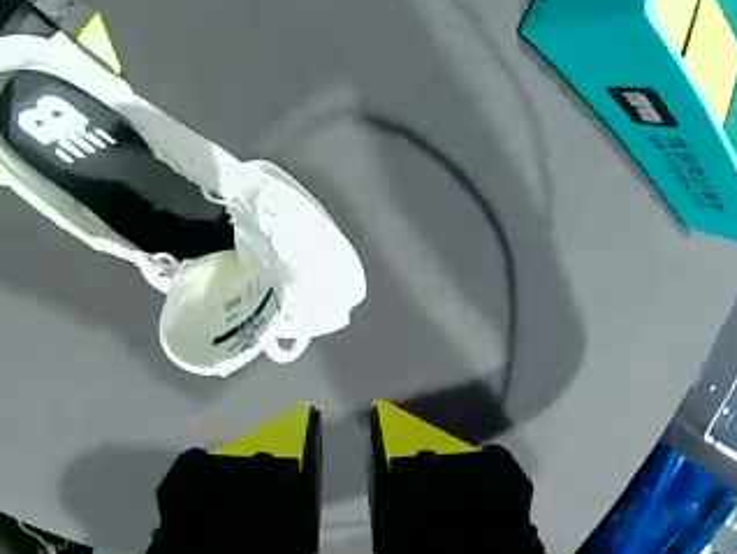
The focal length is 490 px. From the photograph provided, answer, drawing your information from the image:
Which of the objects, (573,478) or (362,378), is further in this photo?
(573,478)

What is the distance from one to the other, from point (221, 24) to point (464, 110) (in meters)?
0.201

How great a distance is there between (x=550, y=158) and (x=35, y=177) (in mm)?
411

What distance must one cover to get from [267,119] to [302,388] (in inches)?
8.53

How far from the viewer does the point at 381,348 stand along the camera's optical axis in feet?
1.364

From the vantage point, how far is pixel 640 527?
171.5cm

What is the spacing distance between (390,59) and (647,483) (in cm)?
217.3

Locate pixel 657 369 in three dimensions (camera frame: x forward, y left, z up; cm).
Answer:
(60.7, -41.2, -14.1)

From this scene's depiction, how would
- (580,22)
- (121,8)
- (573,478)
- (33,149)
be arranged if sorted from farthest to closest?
(573,478) > (580,22) > (121,8) > (33,149)

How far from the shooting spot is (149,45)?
0.903 feet

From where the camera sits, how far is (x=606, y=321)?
0.522 m

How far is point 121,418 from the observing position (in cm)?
34.9

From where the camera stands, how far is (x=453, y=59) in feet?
1.175

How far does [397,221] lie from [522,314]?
172mm

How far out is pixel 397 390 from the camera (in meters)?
0.436

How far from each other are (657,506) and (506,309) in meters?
1.970

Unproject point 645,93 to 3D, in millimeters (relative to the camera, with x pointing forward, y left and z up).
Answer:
(336, -230, 144)

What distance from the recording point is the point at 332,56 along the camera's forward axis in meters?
0.324

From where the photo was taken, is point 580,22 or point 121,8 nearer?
point 121,8

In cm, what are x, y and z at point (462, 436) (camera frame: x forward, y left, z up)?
(48.6, -9.8, -16.7)

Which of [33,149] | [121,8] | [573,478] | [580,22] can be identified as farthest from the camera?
[573,478]

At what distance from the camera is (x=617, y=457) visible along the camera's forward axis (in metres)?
0.642

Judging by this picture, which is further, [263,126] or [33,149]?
[263,126]
